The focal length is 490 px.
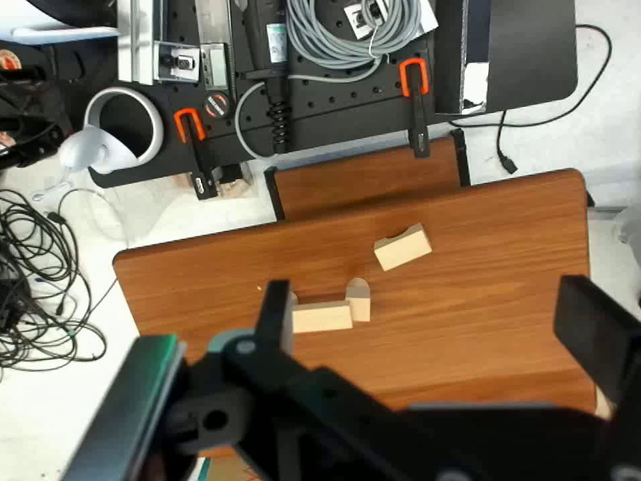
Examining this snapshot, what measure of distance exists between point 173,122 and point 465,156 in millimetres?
916

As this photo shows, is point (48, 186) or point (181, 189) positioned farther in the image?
point (48, 186)

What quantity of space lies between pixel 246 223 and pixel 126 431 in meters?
1.468

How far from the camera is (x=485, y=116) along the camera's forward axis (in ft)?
4.208

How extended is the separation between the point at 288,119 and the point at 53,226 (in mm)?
1436

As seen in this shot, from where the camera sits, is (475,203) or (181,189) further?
(181,189)

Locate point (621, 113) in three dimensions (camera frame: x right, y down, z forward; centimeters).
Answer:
(77.2, -32.7, 122.4)

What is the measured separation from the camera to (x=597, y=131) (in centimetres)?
125.2

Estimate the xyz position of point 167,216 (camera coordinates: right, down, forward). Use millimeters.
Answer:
(-480, -77, 1572)

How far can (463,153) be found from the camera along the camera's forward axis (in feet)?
4.294

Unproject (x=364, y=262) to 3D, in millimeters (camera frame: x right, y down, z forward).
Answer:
(56, 28, 617)

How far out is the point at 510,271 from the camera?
592 mm

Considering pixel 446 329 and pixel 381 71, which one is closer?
pixel 381 71

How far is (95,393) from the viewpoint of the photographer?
1990 millimetres

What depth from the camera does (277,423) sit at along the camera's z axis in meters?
0.096

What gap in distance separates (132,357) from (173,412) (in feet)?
0.058

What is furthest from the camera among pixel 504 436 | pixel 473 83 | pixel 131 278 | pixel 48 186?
pixel 48 186

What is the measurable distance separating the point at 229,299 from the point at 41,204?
133.0cm

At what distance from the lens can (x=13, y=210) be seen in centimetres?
171.7

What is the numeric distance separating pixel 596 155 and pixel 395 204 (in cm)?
95.5

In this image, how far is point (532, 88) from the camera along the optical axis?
536mm

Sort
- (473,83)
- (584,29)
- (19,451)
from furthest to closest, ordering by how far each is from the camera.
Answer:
(19,451) → (584,29) → (473,83)

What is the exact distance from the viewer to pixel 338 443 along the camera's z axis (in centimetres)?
8.0
